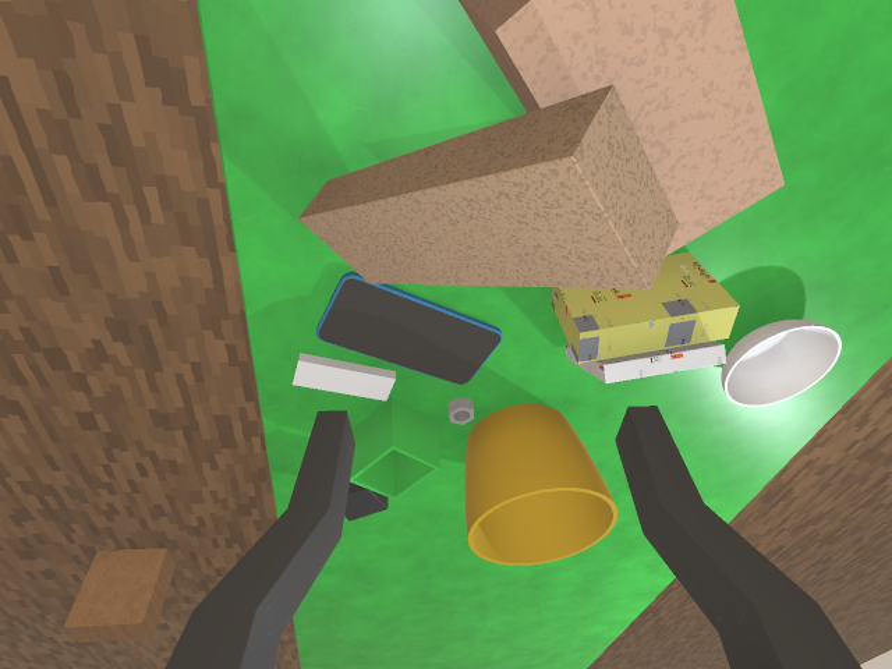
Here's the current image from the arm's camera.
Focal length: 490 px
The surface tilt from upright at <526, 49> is 90°.
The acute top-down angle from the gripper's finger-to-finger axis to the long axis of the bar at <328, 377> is 22°.
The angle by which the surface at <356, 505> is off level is 0°.
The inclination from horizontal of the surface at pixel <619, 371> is 35°.
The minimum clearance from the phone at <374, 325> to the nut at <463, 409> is 2.5cm.
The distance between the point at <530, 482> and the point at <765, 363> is 29.5cm.
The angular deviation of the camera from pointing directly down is 41°.
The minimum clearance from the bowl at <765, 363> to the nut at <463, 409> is 25.1cm.
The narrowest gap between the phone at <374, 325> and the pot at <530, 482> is 6.1cm.
